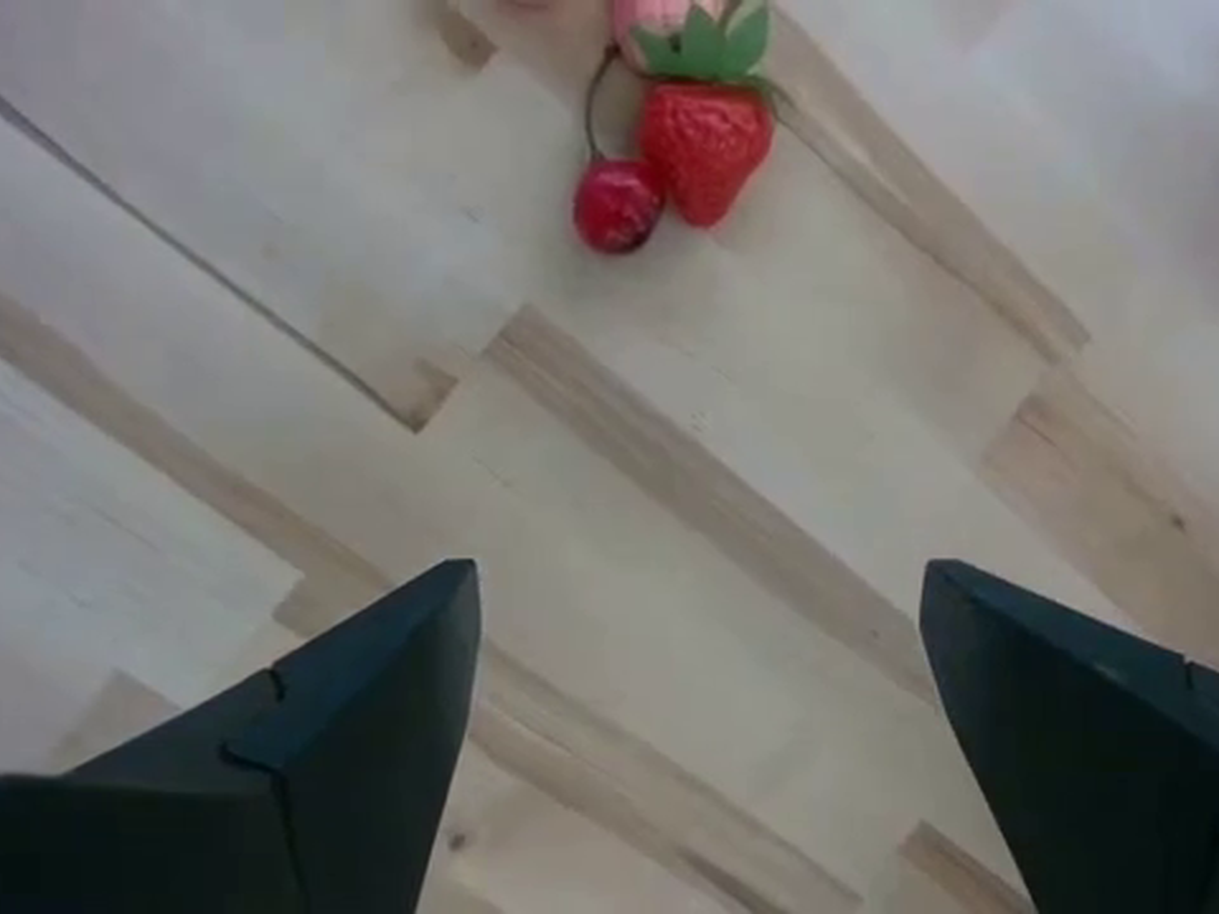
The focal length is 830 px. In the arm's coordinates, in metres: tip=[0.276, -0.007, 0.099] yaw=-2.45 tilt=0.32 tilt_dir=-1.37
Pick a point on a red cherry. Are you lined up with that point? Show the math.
Red cherry: pixel (618, 201)
Going straight down, the gripper lands at: (625, 496)
Offset right in the picture ≈ -0.004 m
Offset up in the picture ≈ 0.072 m
Picture right, in the arm's axes = (cos(yaw), sin(yaw)) = (cos(-2.45), sin(-2.45)) = (-0.770, -0.638)
Picture up, in the arm's axes = (-sin(yaw), cos(yaw)) = (0.638, -0.770)
Move = offset right * picture right + offset up * picture up = -0.004 * (-0.770, -0.638) + 0.072 * (0.638, -0.770) = (0.049, -0.053) m
Goal = tip + move = (0.276, -0.007) + (0.049, -0.053) = (0.325, -0.060) m
Distance to move = sqrt(0.049^2 + (-0.053)^2) = 0.072 m
Lined up (within 0.02 m)? 0.072 >= 0.02, so no
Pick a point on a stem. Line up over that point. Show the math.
Stem: pixel (613, 52)
Going straight down, the gripper lands at: (625, 496)
Offset right in the picture ≈ -0.004 m
Offset up in the picture ≈ 0.113 m
Picture right, in the arm's axes = (cos(yaw), sin(yaw)) = (cos(-2.45), sin(-2.45)) = (-0.770, -0.638)
Picture up, in the arm's axes = (-sin(yaw), cos(yaw)) = (0.638, -0.770)
Move = offset right * picture right + offset up * picture up = -0.004 * (-0.770, -0.638) + 0.113 * (0.638, -0.770) = (0.075, -0.084) m
Goal = tip + move = (0.276, -0.007) + (0.075, -0.084) = (0.351, -0.091) m
Distance to move = sqrt(0.075^2 + (-0.084)^2) = 0.113 m
Lined up already (within 0.02 m)? 0.113 >= 0.02, so no
